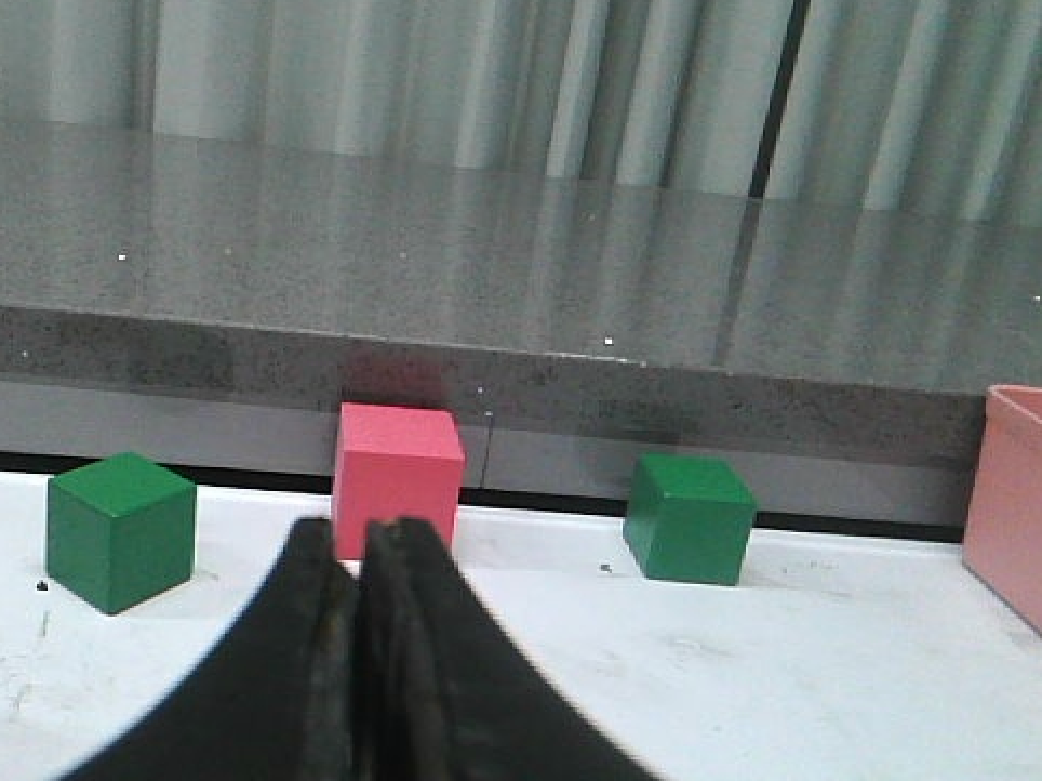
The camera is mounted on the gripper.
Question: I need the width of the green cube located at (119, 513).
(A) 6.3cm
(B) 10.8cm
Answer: A

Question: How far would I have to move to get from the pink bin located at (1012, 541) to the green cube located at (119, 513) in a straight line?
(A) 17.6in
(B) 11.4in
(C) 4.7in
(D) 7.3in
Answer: A

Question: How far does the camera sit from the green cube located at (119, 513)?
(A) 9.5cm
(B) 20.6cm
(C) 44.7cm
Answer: C

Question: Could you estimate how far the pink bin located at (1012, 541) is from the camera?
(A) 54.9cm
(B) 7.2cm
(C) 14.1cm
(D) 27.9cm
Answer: A

